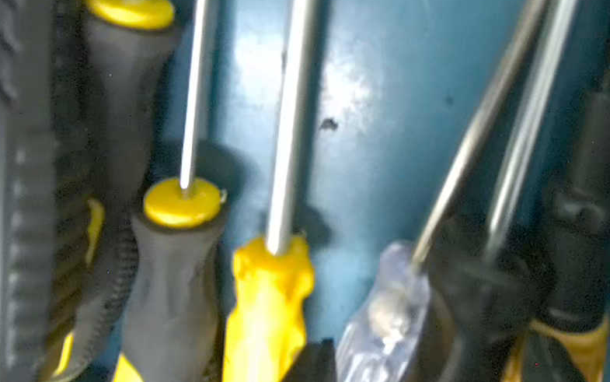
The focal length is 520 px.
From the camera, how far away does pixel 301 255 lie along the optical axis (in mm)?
129

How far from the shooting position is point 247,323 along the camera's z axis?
128mm

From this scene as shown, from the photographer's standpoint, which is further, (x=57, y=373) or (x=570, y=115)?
(x=57, y=373)

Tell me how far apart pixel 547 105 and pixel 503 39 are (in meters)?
0.015

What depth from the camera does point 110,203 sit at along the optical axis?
119 millimetres

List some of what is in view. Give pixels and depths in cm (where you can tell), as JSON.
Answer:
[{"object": "clear handle", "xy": [378, 325]}, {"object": "yellow handle", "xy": [265, 325], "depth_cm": 12.7}]

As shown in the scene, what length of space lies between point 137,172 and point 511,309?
7.9 cm

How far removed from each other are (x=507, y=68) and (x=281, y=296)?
0.068 m

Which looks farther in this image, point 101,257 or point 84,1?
point 101,257

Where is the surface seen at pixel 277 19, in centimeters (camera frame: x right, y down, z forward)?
(-0.5, -3.3, 10.8)

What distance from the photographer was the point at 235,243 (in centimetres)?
13.5

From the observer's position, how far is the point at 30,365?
0.115 m

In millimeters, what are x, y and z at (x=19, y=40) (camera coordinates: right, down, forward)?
(-46, -24, 97)

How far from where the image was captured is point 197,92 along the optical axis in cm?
11.8

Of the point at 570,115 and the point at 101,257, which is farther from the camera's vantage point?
the point at 101,257

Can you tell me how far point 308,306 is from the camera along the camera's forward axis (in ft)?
0.449

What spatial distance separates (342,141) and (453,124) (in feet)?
0.083

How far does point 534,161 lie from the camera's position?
10.6 centimetres
